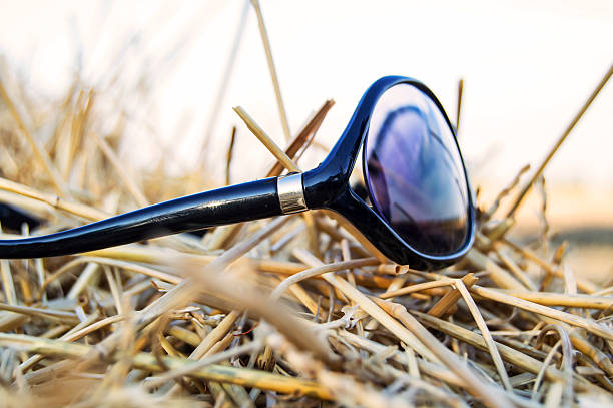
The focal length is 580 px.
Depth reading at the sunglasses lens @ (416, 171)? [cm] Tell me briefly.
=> The estimated depth of the sunglasses lens @ (416, 171) from the camera is 18.6 centimeters.
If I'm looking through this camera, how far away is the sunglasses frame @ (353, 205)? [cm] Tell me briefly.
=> The estimated depth of the sunglasses frame @ (353, 205) from the camera is 15.7 centimeters.
